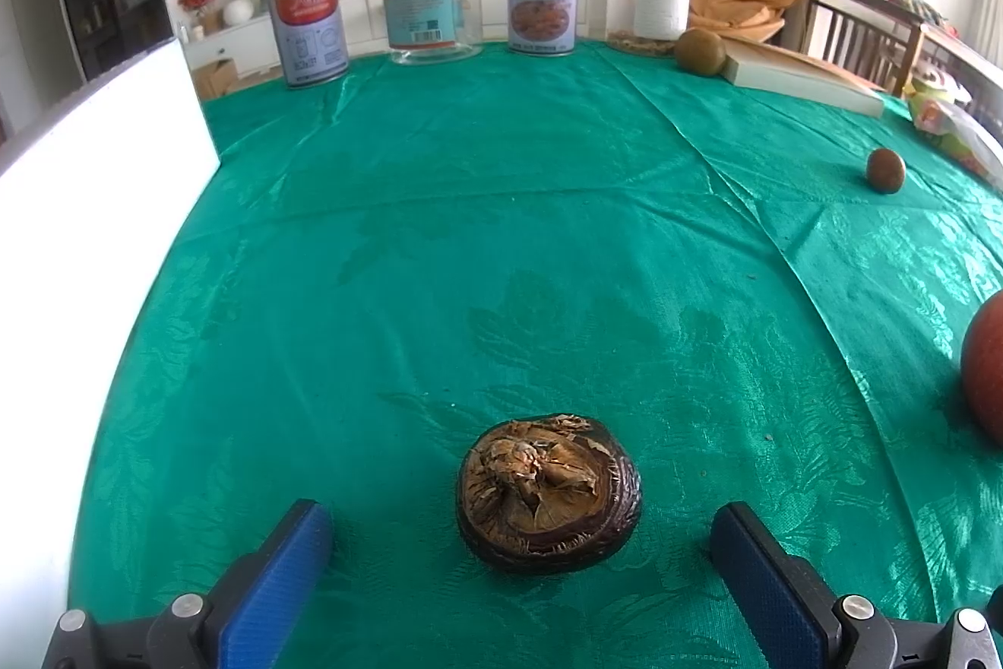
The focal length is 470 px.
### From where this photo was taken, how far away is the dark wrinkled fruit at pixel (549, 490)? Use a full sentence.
The dark wrinkled fruit at pixel (549, 490) is at a depth of 3.6 inches.

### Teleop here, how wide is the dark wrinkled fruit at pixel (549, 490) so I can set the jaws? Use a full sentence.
The span of the dark wrinkled fruit at pixel (549, 490) from edge to edge is 1.6 inches.

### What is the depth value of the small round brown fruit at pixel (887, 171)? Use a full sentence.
The picture puts the small round brown fruit at pixel (887, 171) at a depth of 8.3 inches.

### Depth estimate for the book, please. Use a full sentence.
In camera coordinates, the book has a depth of 12.3 inches.

